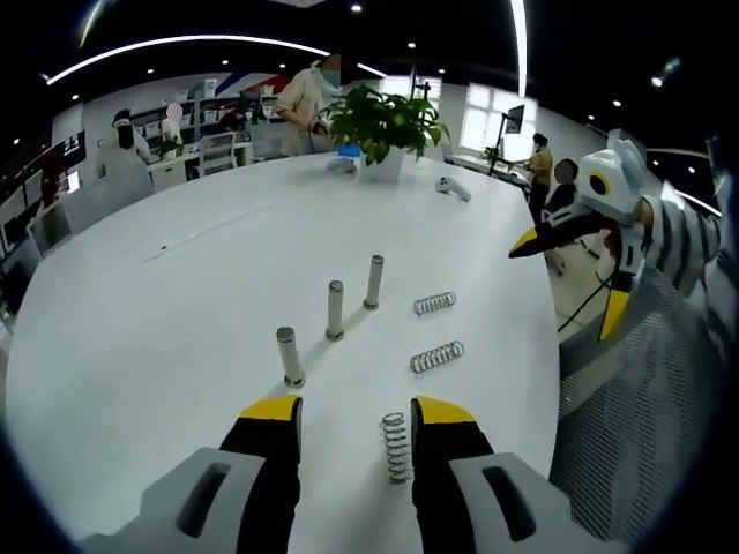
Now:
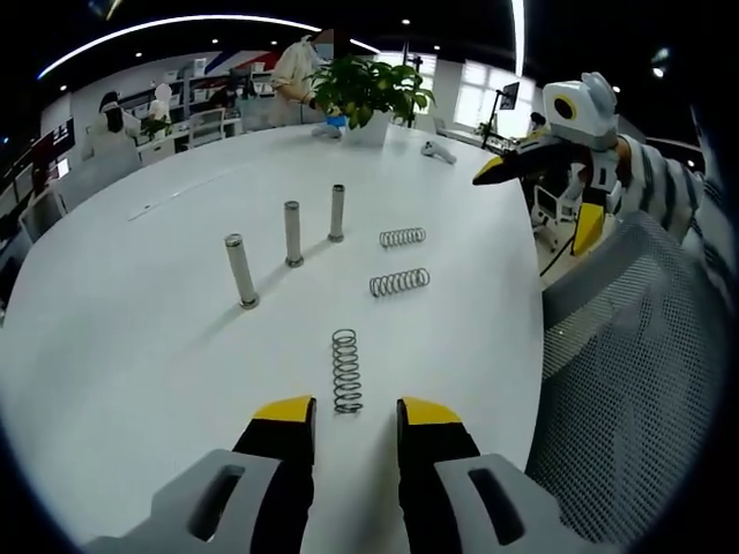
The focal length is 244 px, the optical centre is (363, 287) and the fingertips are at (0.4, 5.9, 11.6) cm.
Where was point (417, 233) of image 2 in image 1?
[448, 298]
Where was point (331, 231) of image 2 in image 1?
[367, 298]
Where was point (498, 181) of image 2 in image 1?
[531, 253]
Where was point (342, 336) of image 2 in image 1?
[389, 417]
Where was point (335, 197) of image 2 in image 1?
[373, 269]
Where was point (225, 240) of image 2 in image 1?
[277, 334]
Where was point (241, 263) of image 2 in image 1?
[292, 353]
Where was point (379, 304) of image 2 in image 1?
[418, 379]
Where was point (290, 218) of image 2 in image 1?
[334, 300]
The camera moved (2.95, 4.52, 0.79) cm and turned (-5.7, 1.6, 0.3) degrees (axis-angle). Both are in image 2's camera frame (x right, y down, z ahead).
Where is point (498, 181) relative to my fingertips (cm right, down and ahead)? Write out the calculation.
Same point in image 1: (531, 253)
Lens distortion: too large to triangulate
Depth by eye ~ 23.5 cm
Right of the camera ~ 15.8 cm
Down from the camera ~ -12.4 cm
From the fingertips = (right, down, depth) - fingertips = (15.8, -12.4, 23.5) - (0.4, 5.9, 11.6) = (15.4, -18.3, 11.9) cm
Between the fingers? no
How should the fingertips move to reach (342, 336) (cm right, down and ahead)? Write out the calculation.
Same point in image 1: (389, 417)
Lens distortion: too large to triangulate
Depth by eye ~ 16.4 cm
Right of the camera = (x - centre x) * depth / focal length = (342 - 363) * 16.4 / 244 = -1.4 cm
Down from the camera = (y - centre y) * depth / focal length = (336 - 287) * 16.4 / 244 = 3.3 cm
From the fingertips = (right, down, depth) - fingertips = (-1.4, 3.3, 16.4) - (0.4, 5.9, 11.6) = (-1.8, -2.6, 4.8) cm
Between the fingers? no
